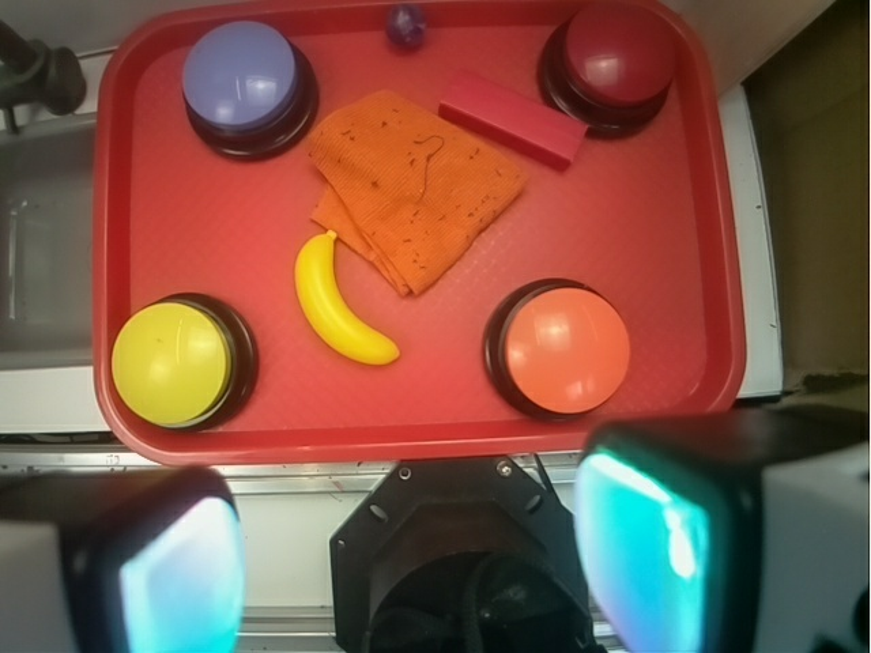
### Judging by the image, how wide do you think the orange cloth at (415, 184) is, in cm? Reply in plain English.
The orange cloth at (415, 184) measures 11.1 cm across.

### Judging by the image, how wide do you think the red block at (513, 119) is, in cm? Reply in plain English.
The red block at (513, 119) measures 3.1 cm across.

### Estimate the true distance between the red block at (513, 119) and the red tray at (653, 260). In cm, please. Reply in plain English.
The actual distance between the red block at (513, 119) and the red tray at (653, 260) is close to 12.8 cm.

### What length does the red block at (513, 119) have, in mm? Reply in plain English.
The length of the red block at (513, 119) is about 88 mm.

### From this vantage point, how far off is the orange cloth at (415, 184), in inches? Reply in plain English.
From the lens, the orange cloth at (415, 184) is about 10.1 in away.

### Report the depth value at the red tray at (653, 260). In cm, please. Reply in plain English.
The red tray at (653, 260) has a depth from the camera of 28.7 cm.

